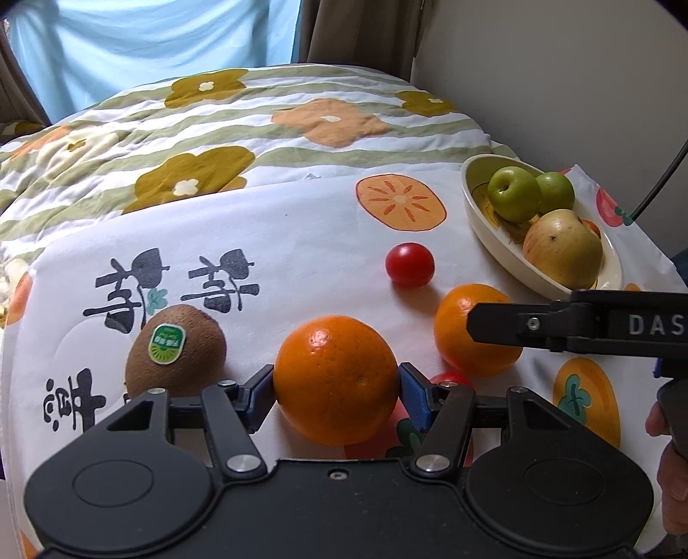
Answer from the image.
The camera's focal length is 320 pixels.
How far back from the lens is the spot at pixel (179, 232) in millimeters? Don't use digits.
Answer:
two hundred twenty-six millimetres
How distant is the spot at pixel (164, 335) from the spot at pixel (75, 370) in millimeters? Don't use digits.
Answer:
ninety-two millimetres
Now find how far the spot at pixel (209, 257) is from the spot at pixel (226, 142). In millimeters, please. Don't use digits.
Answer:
five hundred thirty-eight millimetres
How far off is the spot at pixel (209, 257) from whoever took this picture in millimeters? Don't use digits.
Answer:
two hundred sixteen millimetres
